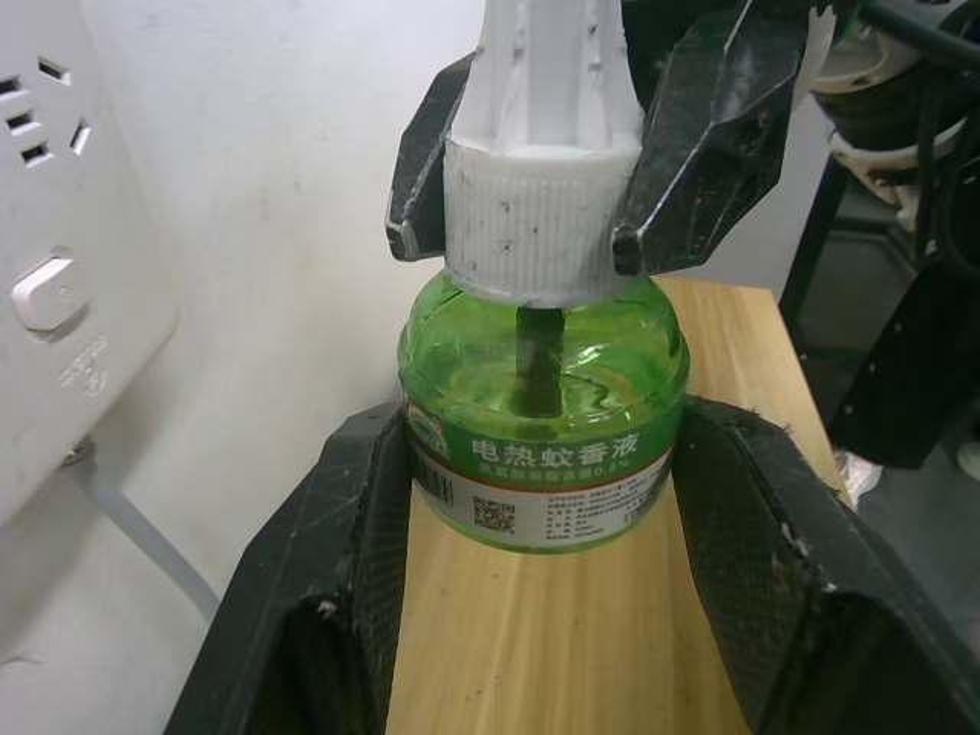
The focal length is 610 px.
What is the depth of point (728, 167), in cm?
7.2
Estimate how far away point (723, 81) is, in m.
0.070
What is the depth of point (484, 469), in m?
0.079
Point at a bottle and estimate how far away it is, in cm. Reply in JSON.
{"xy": [542, 360], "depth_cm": 7.1}
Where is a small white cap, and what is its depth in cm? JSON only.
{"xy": [542, 146], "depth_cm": 6.6}
